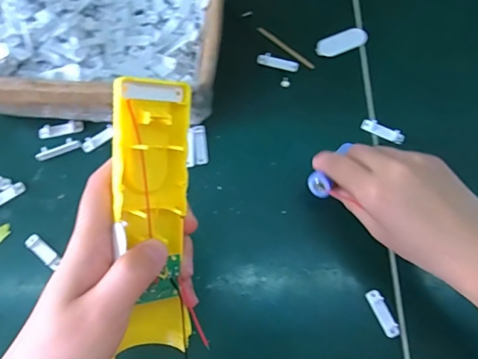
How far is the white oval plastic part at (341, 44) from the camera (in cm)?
42.7
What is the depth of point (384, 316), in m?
0.342
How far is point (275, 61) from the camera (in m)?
0.417
